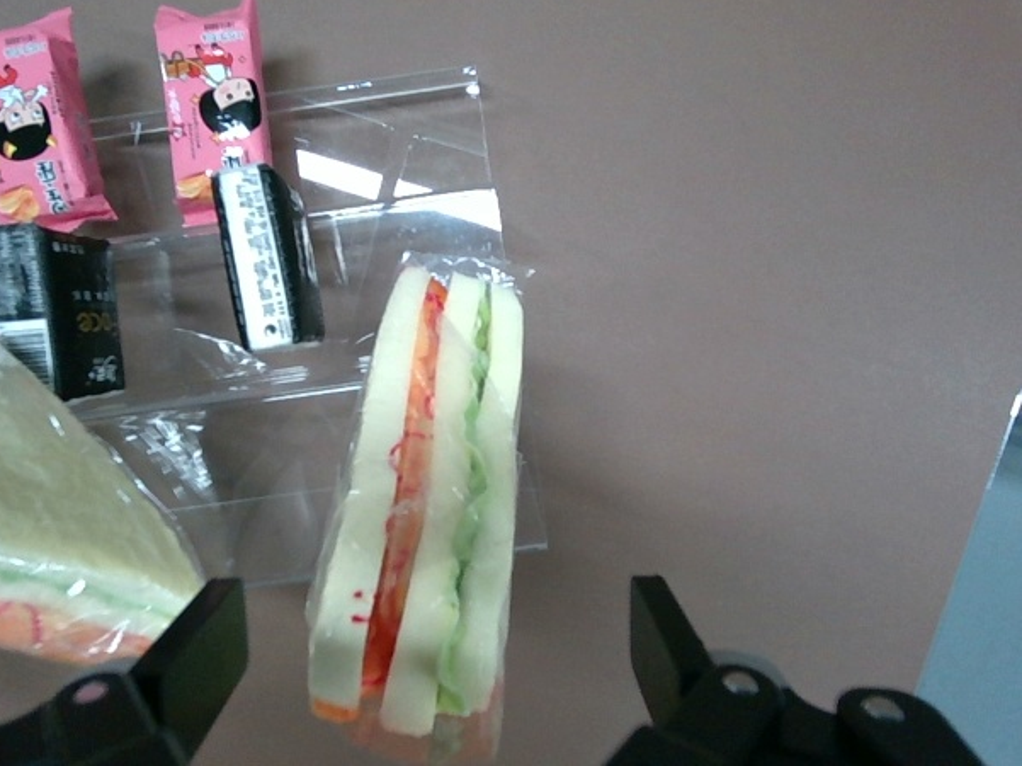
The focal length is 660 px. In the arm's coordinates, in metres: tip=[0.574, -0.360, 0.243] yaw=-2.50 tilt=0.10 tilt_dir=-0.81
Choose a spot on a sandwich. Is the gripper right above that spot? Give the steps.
Sandwich: at (429, 528)
Where the gripper would land: (450, 554)
Gap right in the image ≈ -0.006 m
Gap up in the image ≈ 0.006 m
Image right, in the arm's axes = (cos(yaw), sin(yaw)) = (cos(-2.50), sin(-2.50)) = (-0.801, -0.598)
Image up, in the arm's axes = (-sin(yaw), cos(yaw)) = (0.598, -0.801)
Move = gap right × image right + gap up × image up = -0.006 × (-0.801, -0.598) + 0.006 × (0.598, -0.801) = (0.008, -0.001) m
Goal = tip + move = (0.574, -0.360) + (0.008, -0.001) = (0.582, -0.361) m
Length of the move = √(0.008² + (-0.001)²) = 0.008 m
Lined up (within 0.02 m)? 0.008 < 0.02, so yes
